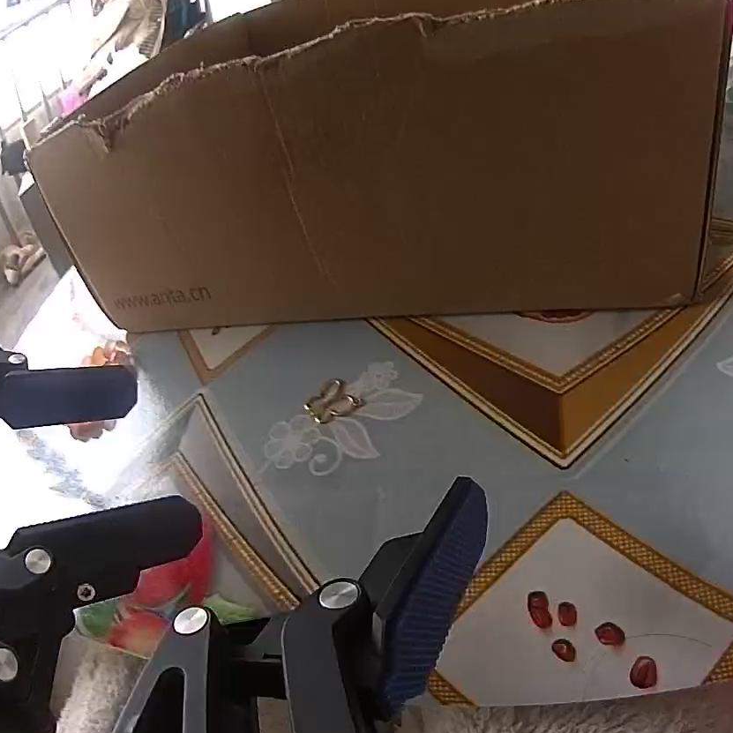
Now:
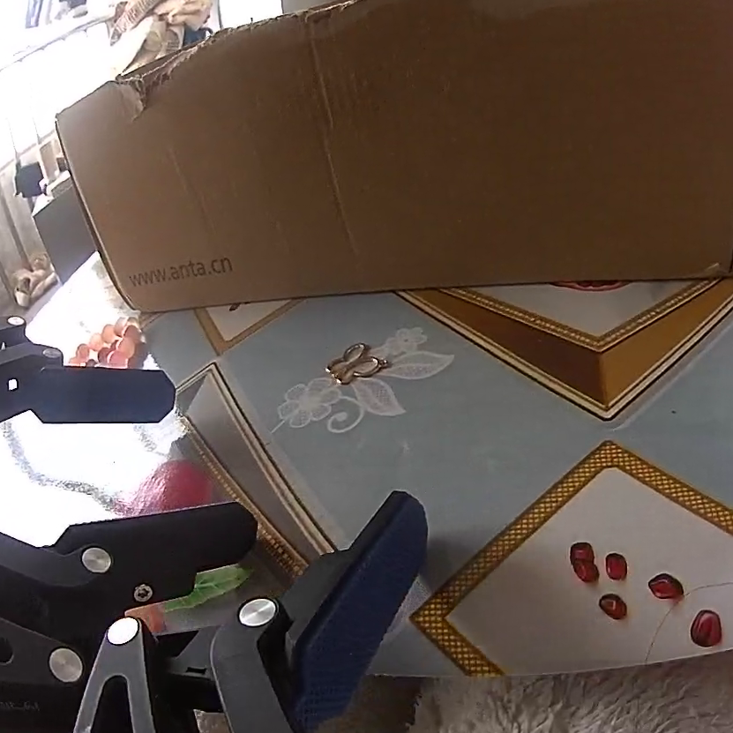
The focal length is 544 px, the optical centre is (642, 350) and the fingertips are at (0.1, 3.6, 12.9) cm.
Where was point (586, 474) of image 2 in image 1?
[543, 524]
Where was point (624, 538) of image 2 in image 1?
[575, 587]
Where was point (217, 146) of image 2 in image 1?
[184, 188]
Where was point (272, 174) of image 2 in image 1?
[240, 213]
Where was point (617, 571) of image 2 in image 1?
[568, 618]
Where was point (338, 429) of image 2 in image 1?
[319, 471]
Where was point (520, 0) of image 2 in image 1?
[475, 43]
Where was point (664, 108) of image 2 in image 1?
[624, 149]
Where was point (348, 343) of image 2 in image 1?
[325, 378]
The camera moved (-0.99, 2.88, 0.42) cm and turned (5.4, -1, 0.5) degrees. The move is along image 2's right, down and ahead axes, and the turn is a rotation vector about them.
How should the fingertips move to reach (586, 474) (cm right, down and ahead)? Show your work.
Match in image 1: (543, 524)
Lens distortion: small
Without the rotation = (543, 524) rotated by (-5.4, 1, -0.5) degrees = (551, 583)
Shift in y = 583 - 474 = 109 px
Pixels from centre = 583 - 350 = 233 px
Depth = (focal length * move down - pixels from centre * move ahead) / shift = (544 * 2.88 - 233 * 0.42) / 109 = (1566.72 - 97.86) / 109 = 1468.86 / 109 = 13.5 cm
Right of the camera = (x - centre x) * depth / focal length = (586 - 642) * 13.5 / 544 = -1.4 cm
Down from the camera = (y - centre y) * depth / focal length = (474 - 350) * 13.5 / 544 = 3.1 cm
From the fingertips = (right, down, depth) - fingertips = (-1.4, 3.1, 13.5) - (0.1, 3.6, 12.9) = (-1.5, -0.5, 0.6) cm
Is that point where the fingertips would close? maybe
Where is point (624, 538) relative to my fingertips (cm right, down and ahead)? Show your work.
Match in image 1: (575, 587)
Lens distortion: too large to triangulate
Depth ~ 11.6 cm
Right of the camera ~ -0.4 cm
Down from the camera ~ 4.2 cm
From the fingertips = (right, down, depth) - fingertips = (-0.4, 4.2, 11.6) - (0.1, 3.6, 12.9) = (-0.5, 0.6, -1.3) cm
Is that point where the fingertips would close? yes
